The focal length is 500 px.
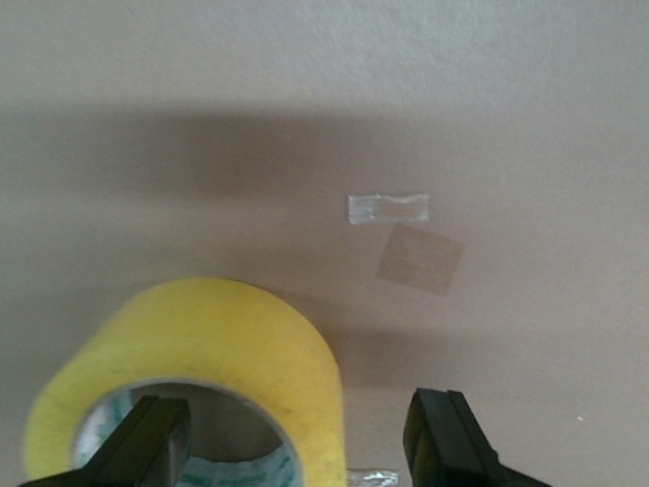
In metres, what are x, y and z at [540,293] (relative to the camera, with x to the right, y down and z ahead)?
(0.088, 0.020, 0.200)

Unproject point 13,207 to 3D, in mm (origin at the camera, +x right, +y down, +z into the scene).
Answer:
(-119, -14, 190)

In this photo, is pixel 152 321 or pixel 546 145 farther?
pixel 546 145

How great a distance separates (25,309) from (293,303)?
110 millimetres

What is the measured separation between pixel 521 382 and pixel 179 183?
165mm

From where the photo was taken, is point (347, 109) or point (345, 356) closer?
point (347, 109)

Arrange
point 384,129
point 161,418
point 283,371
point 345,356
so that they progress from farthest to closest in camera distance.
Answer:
point 345,356
point 384,129
point 283,371
point 161,418

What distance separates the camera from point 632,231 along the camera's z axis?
0.631 feet

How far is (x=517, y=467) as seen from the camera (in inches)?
8.97

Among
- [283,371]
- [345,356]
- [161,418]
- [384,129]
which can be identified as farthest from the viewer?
[345,356]

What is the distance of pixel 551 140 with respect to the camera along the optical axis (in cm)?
18.2

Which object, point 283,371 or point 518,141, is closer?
point 283,371

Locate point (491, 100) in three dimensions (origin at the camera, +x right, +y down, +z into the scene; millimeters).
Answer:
(60, -51, 177)

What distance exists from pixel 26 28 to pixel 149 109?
0.048 m

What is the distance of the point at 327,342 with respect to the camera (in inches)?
8.18

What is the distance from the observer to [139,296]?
19.2cm

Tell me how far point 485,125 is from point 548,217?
0.045 m

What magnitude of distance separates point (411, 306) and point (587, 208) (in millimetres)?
78

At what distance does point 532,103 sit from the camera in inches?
6.99

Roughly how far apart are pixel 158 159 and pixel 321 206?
0.063m

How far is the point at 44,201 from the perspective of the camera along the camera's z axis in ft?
0.622

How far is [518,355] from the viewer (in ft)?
0.686

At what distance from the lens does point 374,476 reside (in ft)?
0.753
